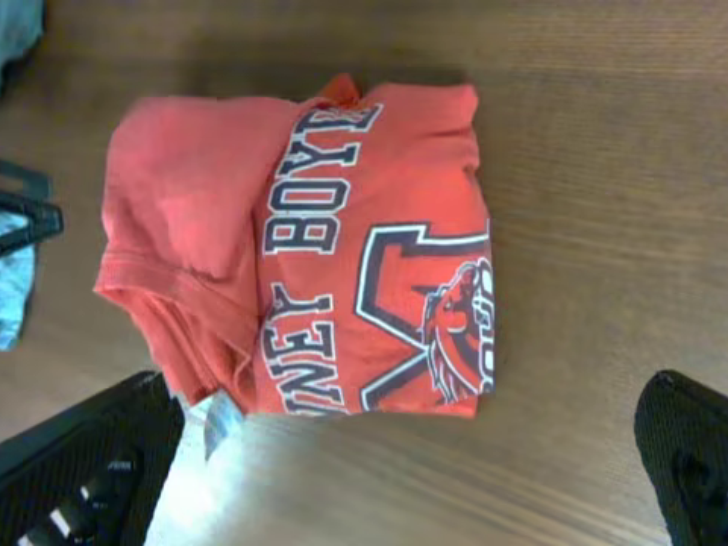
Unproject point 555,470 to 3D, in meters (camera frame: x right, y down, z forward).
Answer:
(0.111, 0.114, 0.275)

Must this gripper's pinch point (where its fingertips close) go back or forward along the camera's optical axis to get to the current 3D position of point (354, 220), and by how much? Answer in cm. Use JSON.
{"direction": "forward", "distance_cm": 16.0}

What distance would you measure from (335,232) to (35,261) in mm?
375

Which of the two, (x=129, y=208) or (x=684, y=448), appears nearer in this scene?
(x=684, y=448)

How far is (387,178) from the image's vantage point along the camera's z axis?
9.86 inches

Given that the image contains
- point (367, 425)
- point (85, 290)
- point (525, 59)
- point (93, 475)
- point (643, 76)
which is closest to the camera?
point (93, 475)

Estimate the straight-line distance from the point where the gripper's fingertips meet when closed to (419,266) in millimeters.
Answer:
165

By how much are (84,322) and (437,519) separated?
350 mm

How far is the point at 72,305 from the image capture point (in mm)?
467

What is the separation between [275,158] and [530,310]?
0.542 ft

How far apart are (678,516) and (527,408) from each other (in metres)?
0.21

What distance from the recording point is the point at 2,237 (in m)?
0.27

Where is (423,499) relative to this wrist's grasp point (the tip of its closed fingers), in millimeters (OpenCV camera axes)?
(31, 111, 219)

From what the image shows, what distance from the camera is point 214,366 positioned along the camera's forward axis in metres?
0.28

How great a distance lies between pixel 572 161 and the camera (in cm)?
26.6

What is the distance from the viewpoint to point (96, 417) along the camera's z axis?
7.9cm

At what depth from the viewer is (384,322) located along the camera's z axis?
10.13 inches

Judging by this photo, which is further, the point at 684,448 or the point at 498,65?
the point at 498,65

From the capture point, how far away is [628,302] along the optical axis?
255 mm

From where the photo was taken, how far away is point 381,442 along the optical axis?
0.33 meters

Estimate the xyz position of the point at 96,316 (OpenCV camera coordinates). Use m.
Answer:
(-0.233, 0.038, 0.452)

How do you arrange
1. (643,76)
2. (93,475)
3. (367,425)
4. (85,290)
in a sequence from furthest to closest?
(85,290)
(367,425)
(643,76)
(93,475)

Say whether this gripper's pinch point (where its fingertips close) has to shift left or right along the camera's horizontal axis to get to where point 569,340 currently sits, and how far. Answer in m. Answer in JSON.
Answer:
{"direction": "right", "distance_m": 0.108}

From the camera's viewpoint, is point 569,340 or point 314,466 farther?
point 314,466

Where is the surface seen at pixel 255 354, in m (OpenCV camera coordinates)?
(-0.059, 0.045, 0.279)

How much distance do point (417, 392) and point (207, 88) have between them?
280 mm
